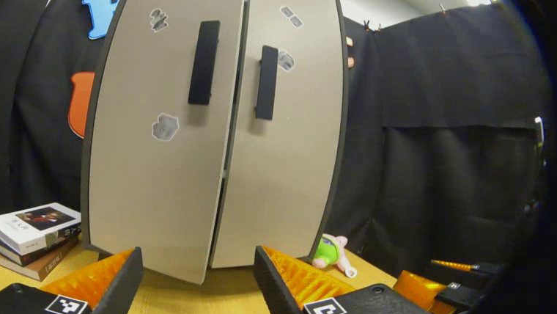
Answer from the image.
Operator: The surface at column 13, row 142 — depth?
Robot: 43.5 cm
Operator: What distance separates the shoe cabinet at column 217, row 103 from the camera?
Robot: 29.1 cm
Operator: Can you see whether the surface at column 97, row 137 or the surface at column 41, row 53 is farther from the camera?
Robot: The surface at column 41, row 53
